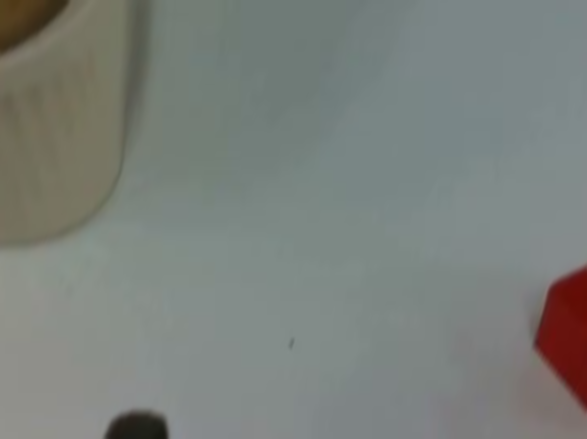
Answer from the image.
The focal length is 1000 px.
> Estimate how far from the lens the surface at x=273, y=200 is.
Around 0.513 m.
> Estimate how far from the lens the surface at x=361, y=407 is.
Around 0.441 m.
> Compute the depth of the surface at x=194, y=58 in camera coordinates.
Around 0.580 m.
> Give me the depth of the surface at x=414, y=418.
Around 0.437 m.
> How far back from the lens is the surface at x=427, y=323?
Around 0.466 m.
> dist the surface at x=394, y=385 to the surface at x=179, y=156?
Around 0.174 m.
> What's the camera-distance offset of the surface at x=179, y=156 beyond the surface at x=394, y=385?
Around 0.087 m.
